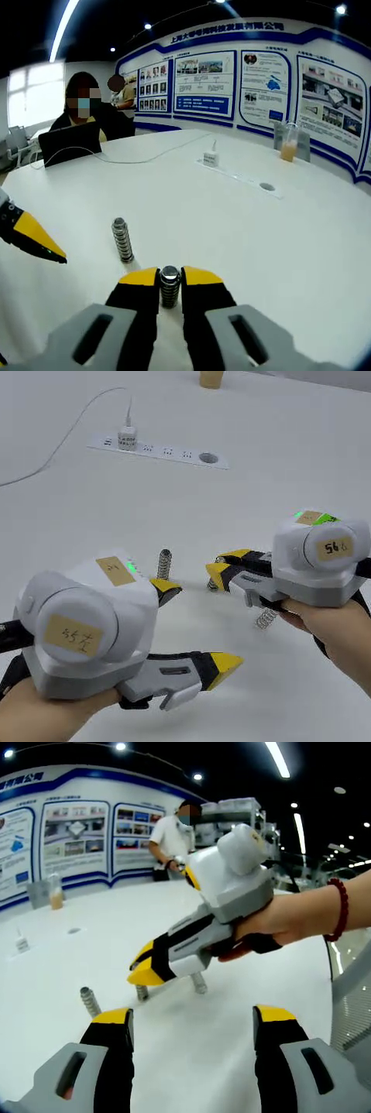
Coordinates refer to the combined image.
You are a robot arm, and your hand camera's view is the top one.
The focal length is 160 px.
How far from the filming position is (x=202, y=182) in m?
0.357

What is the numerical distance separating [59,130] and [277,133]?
151.9 centimetres

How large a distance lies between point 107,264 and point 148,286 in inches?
4.45

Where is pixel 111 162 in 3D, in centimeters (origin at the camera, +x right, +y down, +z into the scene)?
(-21.4, -6.8, 43.8)

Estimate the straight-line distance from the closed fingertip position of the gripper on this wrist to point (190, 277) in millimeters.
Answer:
40

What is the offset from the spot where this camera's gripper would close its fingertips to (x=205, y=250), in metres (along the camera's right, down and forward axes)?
(0.032, 0.013, 0.066)

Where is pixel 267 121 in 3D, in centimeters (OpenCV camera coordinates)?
(104.5, -80.7, 176.5)

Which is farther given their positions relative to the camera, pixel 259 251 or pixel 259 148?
pixel 259 148

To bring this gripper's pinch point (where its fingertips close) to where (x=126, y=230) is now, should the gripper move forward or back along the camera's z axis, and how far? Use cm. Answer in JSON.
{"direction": "forward", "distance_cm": 2.0}

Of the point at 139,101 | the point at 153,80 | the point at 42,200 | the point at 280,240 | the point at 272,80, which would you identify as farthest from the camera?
the point at 139,101

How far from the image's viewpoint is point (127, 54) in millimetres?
3017

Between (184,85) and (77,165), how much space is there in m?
2.574

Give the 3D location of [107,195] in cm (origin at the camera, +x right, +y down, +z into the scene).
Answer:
(-14.6, 1.8, 28.1)

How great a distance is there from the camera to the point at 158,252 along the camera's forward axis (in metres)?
0.180

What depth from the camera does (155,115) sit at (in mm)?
3126

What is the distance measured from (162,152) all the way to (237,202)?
341 millimetres

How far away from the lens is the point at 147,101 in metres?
3.119

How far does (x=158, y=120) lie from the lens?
311.1 cm

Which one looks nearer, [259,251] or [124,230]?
[124,230]

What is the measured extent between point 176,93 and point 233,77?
3.639 ft

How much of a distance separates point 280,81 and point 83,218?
2.210 metres

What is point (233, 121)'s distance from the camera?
6.885 ft

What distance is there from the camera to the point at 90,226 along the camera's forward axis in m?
0.202

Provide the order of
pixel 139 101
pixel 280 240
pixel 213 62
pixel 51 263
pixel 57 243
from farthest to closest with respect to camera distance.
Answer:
pixel 139 101
pixel 213 62
pixel 280 240
pixel 57 243
pixel 51 263

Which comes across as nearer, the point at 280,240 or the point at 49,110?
the point at 280,240

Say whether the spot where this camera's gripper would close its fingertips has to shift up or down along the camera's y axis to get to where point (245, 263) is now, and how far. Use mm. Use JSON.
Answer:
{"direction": "down", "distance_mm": 27}

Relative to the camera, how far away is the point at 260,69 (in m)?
1.498
